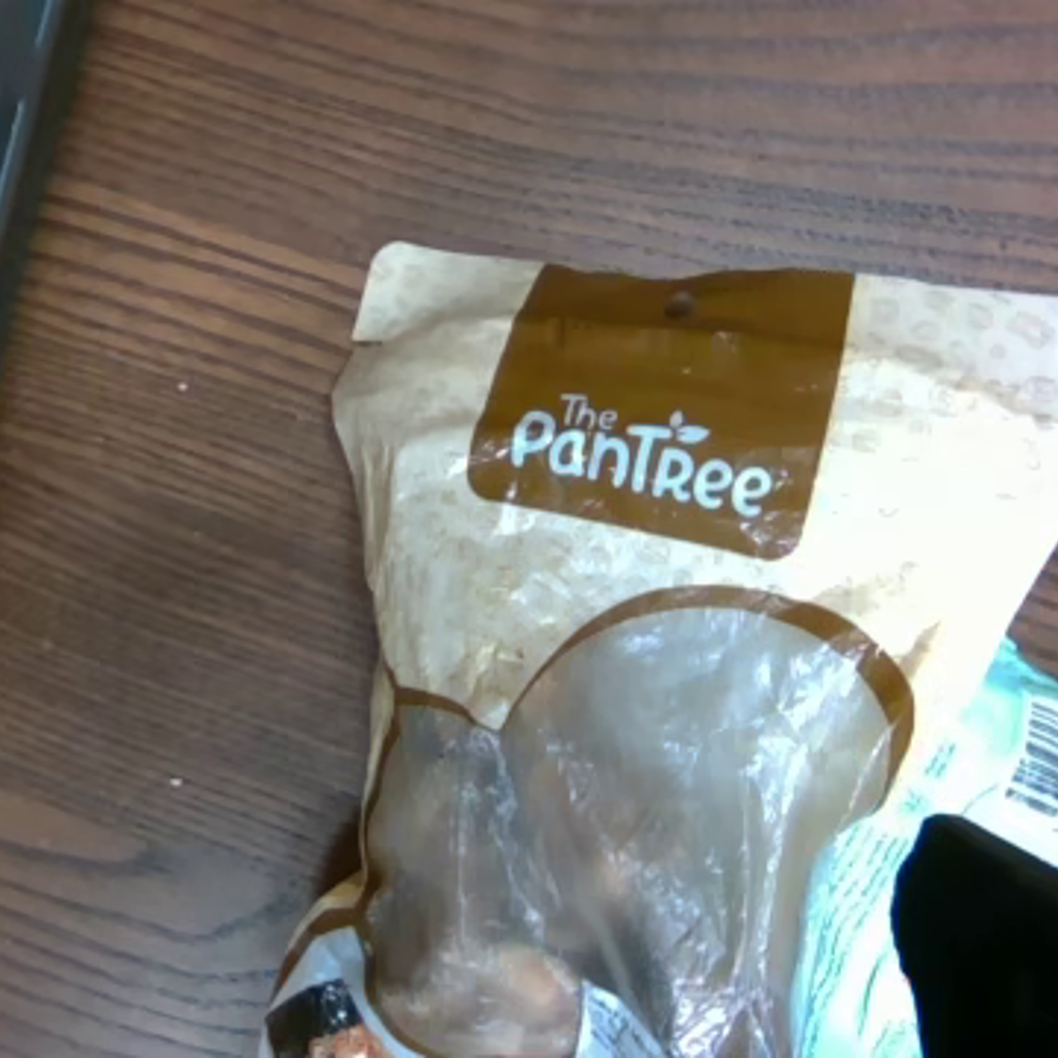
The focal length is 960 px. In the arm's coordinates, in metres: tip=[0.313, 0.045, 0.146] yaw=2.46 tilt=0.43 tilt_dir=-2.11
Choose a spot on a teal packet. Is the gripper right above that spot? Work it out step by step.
Teal packet: pixel (1024, 768)
Going straight down, the gripper lands at: (416, 672)
Error right in the image ≈ 0.138 m
Error up in the image ≈ -0.023 m
Image right, in the arm's axes = (cos(yaw), sin(yaw)) = (cos(2.46), sin(2.46)) = (-0.777, 0.630)
Image up, in the arm's axes = (-sin(yaw), cos(yaw)) = (-0.630, -0.777)
Move = error right × image right + error up × image up = 0.138 × (-0.777, 0.630) + (-0.023) × (-0.630, -0.777) = (-0.093, 0.105) m
Target = tip + move = (0.313, 0.045) + (-0.093, 0.105) = (0.220, 0.150) m
Distance to move = √((-0.093)² + 0.105²) = 0.140 m
Lined up (within 0.02 m)? 0.140 ≥ 0.02, so no
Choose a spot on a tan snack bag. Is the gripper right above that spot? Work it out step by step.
Tan snack bag: pixel (718, 480)
Going straight down, the gripper lands at: (416, 672)
Error right in the image ≈ 0.061 m
Error up in the image ≈ 0.042 m
Image right, in the arm's axes = (cos(yaw), sin(yaw)) = (cos(2.46), sin(2.46)) = (-0.777, 0.630)
Image up, in the arm's axes = (-sin(yaw), cos(yaw)) = (-0.630, -0.777)
Move = error right × image right + error up × image up = 0.061 × (-0.777, 0.630) + 0.042 × (-0.630, -0.777) = (-0.074, 0.006) m
Target = tip + move = (0.313, 0.045) + (-0.074, 0.006) = (0.239, 0.051) m
Distance to move = √((-0.074)² + 0.006²) = 0.074 m
Lined up (within 0.02 m)? 0.074 ≥ 0.02, so no
